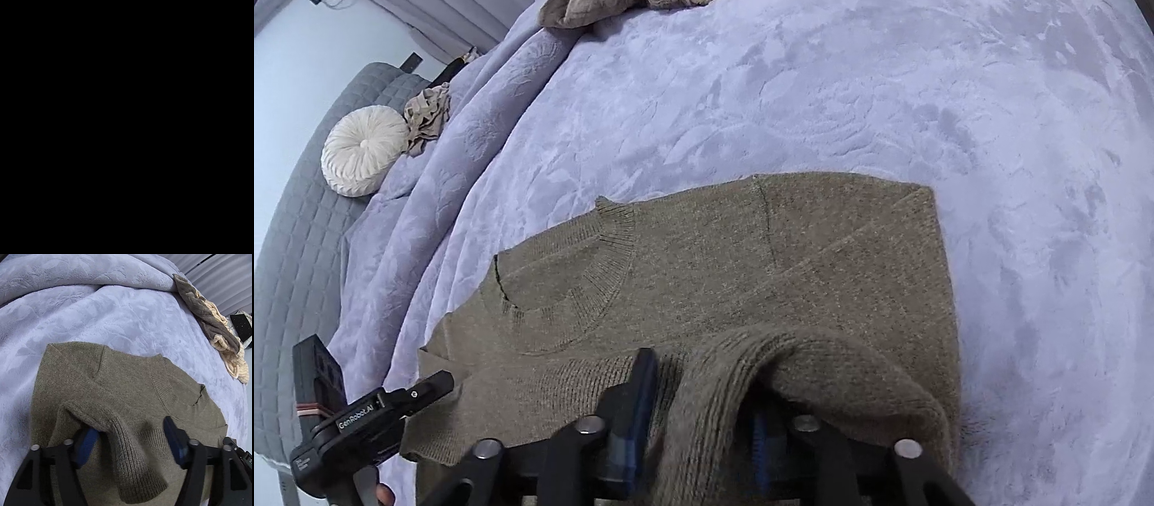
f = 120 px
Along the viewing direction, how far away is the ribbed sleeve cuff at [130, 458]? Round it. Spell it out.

eight centimetres

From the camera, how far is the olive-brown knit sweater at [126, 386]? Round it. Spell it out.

fifteen centimetres

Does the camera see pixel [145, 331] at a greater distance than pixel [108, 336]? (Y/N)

Y

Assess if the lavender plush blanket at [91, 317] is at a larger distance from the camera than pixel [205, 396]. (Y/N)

N

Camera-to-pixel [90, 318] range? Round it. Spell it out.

sixteen centimetres

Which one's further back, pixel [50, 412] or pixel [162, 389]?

pixel [162, 389]

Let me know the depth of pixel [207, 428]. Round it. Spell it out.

twenty-two centimetres

